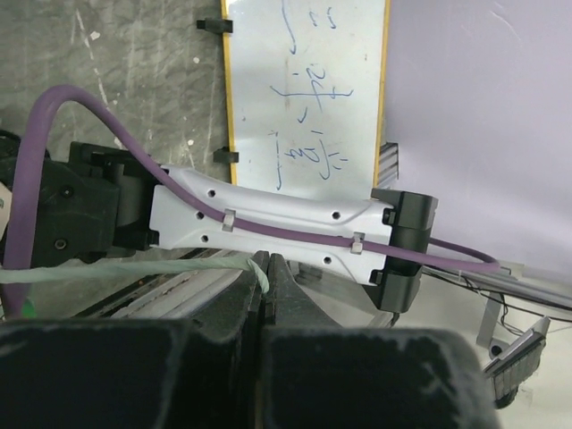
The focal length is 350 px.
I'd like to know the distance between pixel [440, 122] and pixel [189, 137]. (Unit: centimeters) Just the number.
58.7
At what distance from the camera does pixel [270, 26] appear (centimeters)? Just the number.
40.6
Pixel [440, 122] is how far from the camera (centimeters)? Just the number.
76.9
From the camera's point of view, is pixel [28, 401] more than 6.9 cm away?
Nope.
